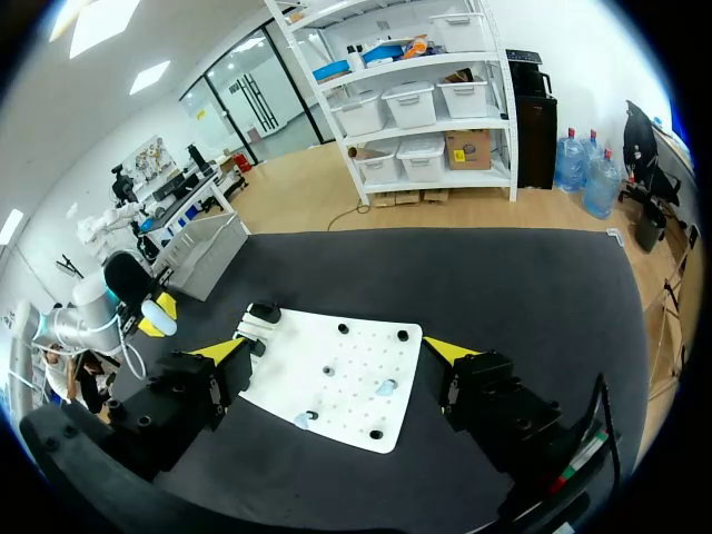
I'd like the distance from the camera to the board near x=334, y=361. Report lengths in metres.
about 0.278 metres
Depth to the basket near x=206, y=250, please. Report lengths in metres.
about 0.476 metres
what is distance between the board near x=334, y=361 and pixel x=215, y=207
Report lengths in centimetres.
about 383.1 centimetres
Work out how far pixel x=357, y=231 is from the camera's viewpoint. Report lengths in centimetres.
about 43.9 centimetres
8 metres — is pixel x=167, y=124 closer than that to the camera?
yep
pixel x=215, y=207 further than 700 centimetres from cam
nope
